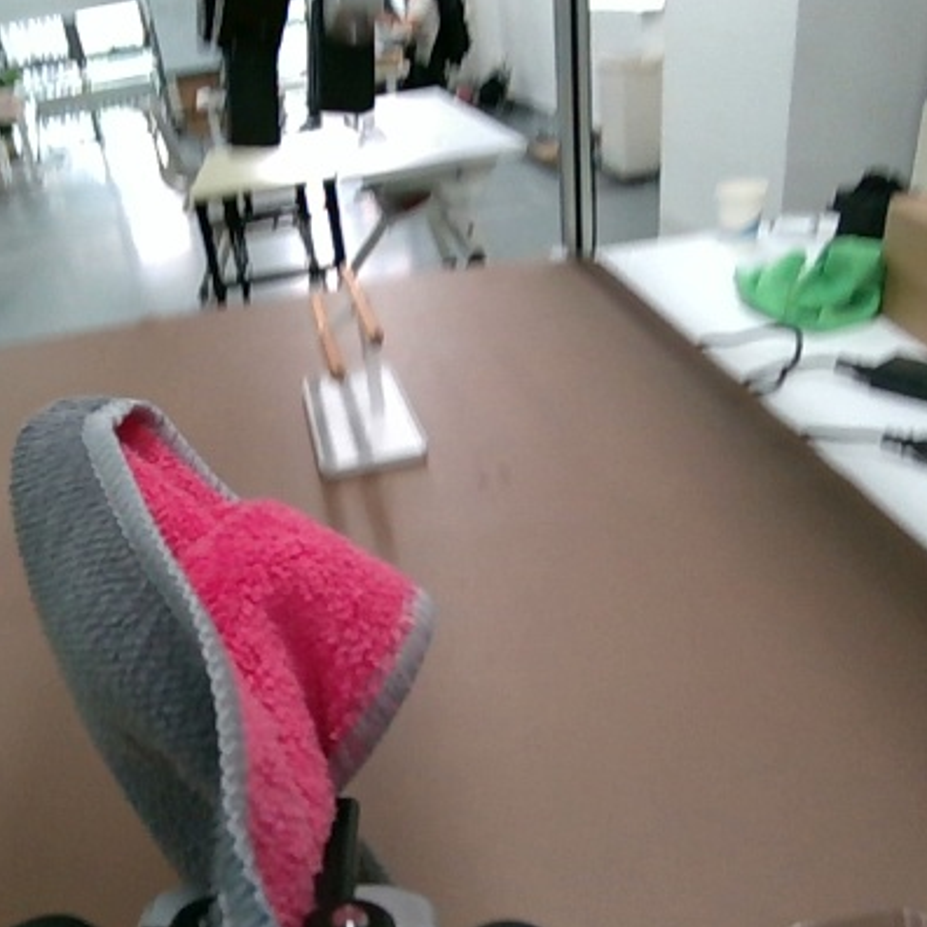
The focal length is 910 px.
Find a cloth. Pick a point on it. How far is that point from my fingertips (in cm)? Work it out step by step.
Where the fingertips would meet: at (311, 853), depth ≈ 16.4 cm
Cloth: at (237, 649), depth ≈ 14.5 cm
Ahead = object depth - fingertip depth = 14.5 - 16.4 = -1.9 cm
Right of the fingertips ≈ -1.0 cm
Down from the fingertips ≈ -4.0 cm
Total distance = √(ahead² + right² + down²) = √((-1.9)² + (-1.0)² + (-4.0)²) = 4.5 cm
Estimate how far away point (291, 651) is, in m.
0.150
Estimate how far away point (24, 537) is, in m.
0.160
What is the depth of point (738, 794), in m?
0.489
